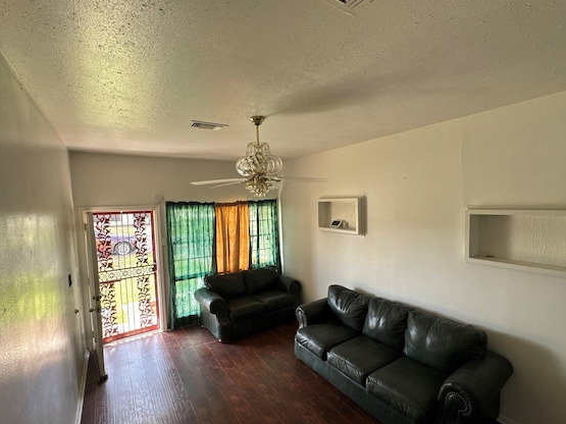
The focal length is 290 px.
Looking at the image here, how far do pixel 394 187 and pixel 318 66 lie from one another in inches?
82.3

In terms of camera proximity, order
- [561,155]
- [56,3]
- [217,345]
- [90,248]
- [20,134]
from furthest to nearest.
1. [217,345]
2. [90,248]
3. [561,155]
4. [20,134]
5. [56,3]

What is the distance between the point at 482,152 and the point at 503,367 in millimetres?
1809

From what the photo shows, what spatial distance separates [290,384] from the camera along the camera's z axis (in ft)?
10.2

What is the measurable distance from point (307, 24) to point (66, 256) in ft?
9.90

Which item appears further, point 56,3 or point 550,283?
point 550,283

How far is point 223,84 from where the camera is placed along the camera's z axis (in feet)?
5.94

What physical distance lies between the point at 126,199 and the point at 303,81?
11.5 feet

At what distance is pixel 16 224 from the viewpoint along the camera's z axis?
144 cm

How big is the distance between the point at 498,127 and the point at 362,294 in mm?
2354

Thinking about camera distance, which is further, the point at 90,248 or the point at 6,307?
the point at 90,248

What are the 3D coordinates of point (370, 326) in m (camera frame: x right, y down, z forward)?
(1.01, 1.31, 3.22)

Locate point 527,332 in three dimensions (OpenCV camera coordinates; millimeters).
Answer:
(1992, 982, 2239)

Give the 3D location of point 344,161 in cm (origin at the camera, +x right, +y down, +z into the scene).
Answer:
(85, -69, 397)

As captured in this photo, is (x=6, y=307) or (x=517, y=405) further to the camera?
(x=517, y=405)

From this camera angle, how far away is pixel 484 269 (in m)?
2.51

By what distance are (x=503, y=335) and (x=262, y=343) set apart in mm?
2857

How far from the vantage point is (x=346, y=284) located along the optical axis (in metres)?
4.05

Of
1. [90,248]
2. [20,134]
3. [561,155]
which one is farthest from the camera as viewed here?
[90,248]

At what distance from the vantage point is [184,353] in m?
3.90

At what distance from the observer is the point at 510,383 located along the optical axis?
7.72 ft

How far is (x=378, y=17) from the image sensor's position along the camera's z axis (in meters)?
1.19

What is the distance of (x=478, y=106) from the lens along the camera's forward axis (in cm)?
232
